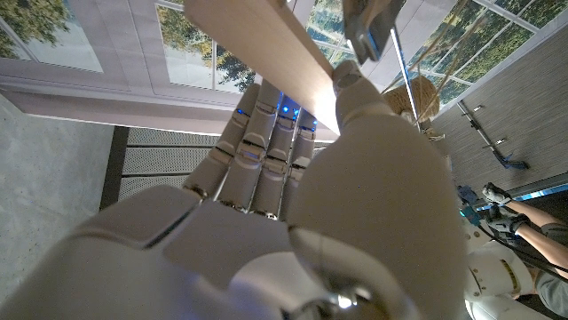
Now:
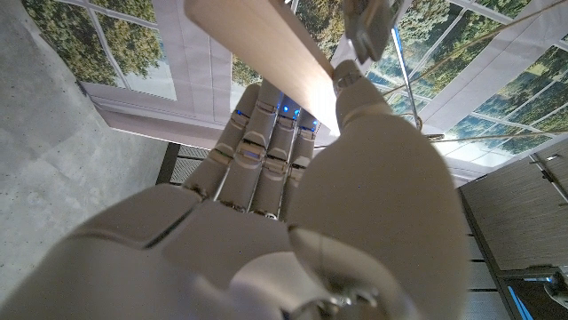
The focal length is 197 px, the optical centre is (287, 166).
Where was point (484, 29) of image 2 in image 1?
out of view
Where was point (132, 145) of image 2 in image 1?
[64, 135]
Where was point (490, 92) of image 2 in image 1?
[418, 45]
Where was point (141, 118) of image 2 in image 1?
[63, 98]
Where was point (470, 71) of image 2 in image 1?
[399, 23]
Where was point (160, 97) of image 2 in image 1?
[81, 69]
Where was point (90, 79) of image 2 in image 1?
out of view
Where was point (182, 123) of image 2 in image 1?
[117, 100]
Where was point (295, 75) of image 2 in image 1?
moved
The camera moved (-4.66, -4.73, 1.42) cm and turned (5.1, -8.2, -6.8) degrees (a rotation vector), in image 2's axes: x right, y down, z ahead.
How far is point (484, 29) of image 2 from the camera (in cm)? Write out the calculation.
Same point in image 1: out of view, so can't triangulate
Estimated depth ≈ 42.8 cm
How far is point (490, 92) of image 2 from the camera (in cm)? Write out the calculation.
Same point in image 1: (418, 45)
Lens distortion: small, but non-square pixels can throw off triangulation
Estimated depth ≈ 55.5 cm
